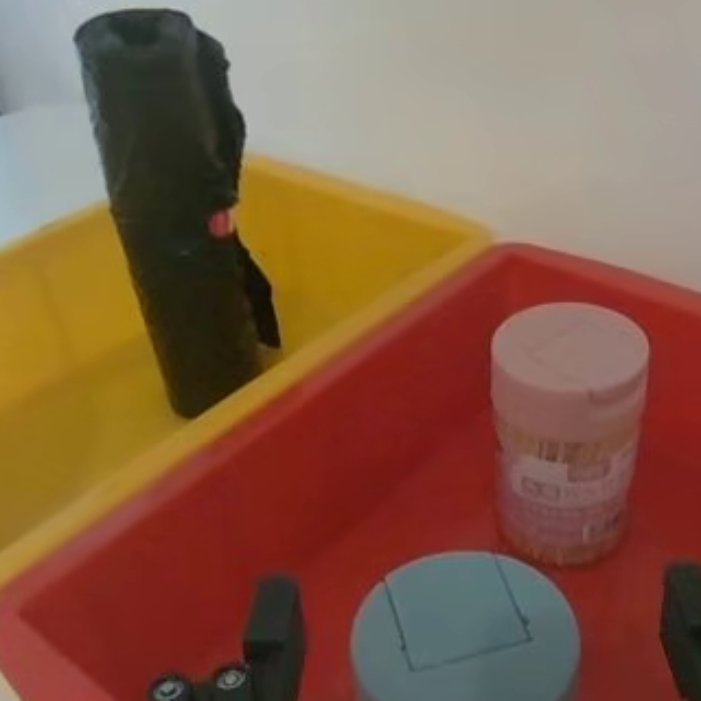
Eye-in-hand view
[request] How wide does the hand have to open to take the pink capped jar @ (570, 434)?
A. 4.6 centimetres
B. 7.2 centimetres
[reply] A
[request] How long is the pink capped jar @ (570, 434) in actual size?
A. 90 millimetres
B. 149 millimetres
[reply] A
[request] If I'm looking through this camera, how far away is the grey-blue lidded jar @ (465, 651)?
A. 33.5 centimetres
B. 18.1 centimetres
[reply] B
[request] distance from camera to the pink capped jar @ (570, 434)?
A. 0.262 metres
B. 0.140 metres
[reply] A
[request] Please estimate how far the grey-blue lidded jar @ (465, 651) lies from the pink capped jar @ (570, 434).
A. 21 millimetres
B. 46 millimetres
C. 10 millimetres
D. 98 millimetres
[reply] D
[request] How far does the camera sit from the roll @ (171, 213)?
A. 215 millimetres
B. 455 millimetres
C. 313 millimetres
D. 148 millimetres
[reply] C
